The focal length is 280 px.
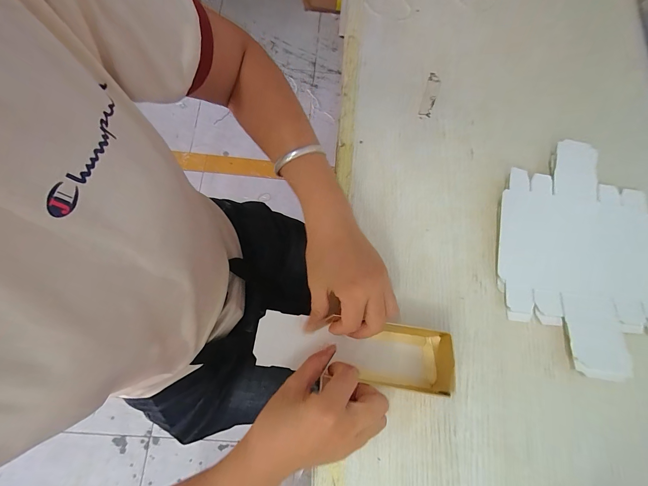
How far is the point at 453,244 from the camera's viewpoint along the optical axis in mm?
321

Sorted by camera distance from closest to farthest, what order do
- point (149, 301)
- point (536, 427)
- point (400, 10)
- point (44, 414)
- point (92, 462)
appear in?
point (44, 414), point (149, 301), point (536, 427), point (400, 10), point (92, 462)

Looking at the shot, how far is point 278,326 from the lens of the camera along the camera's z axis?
0.950ft

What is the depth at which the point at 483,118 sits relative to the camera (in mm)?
362

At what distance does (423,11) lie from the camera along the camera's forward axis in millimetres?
405

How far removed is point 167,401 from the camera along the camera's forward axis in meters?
0.414

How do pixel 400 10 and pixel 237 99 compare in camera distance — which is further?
pixel 400 10

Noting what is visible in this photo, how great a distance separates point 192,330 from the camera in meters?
0.325

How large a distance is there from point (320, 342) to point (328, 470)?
0.112 meters

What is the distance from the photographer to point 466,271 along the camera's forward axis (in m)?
0.313

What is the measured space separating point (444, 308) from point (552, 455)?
0.538ft

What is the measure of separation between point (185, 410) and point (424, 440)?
1.151ft

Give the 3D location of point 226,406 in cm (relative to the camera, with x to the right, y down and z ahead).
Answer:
(-15.2, 25.6, 44.5)

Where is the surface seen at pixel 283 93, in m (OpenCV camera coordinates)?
(-0.042, -0.151, 0.289)

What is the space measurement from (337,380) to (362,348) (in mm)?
61

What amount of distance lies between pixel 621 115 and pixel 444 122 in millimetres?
261

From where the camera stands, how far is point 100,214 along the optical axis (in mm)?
191

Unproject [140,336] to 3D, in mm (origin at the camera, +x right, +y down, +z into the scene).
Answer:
(-161, 82, 249)

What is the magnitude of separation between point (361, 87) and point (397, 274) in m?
0.245

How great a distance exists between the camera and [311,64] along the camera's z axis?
4.263 ft

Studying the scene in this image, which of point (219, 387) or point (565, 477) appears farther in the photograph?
point (219, 387)

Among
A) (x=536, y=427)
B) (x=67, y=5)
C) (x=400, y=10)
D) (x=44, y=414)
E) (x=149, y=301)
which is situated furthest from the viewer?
(x=400, y=10)
